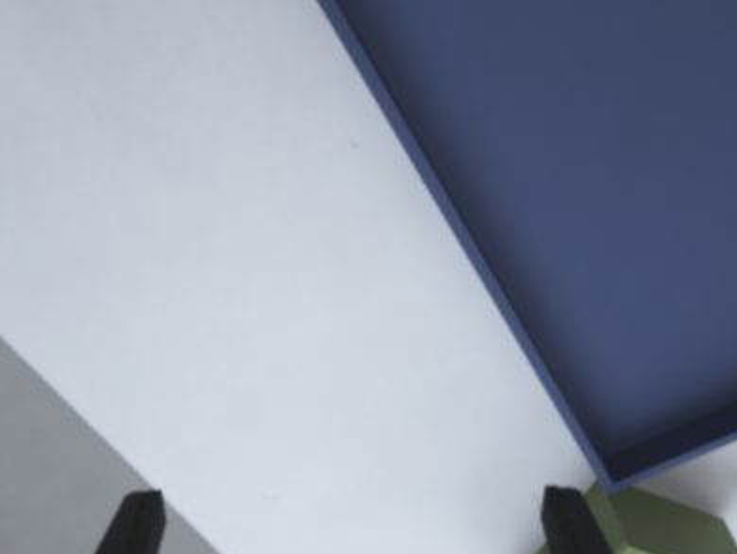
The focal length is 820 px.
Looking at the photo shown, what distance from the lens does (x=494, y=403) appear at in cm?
17.0

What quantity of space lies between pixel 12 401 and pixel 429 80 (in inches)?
43.83

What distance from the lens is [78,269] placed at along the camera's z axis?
151 mm

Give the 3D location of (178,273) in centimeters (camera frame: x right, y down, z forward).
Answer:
(-3.5, -0.1, 15.2)

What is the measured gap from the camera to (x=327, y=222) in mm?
148

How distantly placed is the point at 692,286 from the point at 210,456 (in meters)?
0.104

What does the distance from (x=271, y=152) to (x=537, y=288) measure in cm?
5.5

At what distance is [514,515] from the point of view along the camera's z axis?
0.187m

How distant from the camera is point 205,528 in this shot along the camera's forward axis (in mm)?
185

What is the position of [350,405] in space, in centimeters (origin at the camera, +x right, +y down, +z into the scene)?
(-0.4, 2.7, 16.9)

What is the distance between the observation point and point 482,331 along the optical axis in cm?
16.1

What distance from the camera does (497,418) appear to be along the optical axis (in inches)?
6.79

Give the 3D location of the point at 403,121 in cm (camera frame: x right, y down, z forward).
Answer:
(0.5, -2.4, 12.8)

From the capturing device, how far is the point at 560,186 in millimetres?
143

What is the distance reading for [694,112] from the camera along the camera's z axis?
13.7 centimetres
